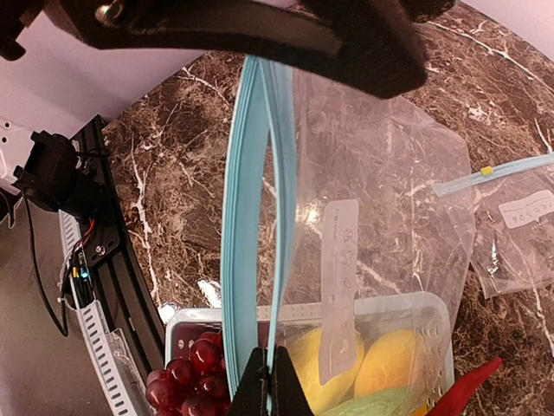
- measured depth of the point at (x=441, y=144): 30.1 centimeters
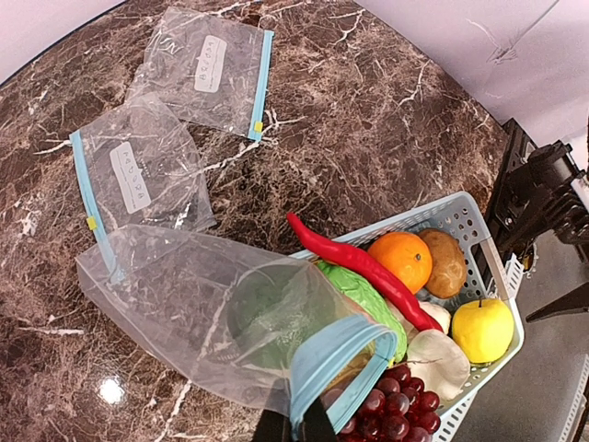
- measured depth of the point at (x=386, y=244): 31.8 centimeters
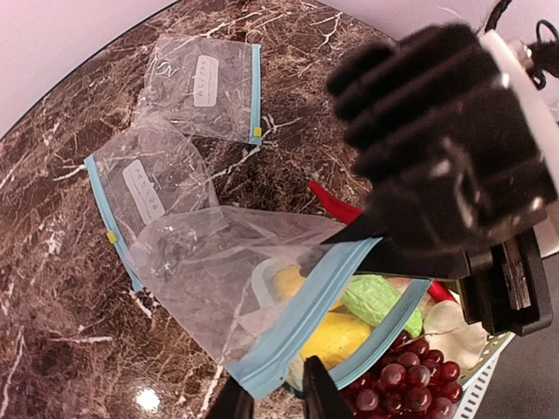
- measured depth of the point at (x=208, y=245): 32.3 centimeters
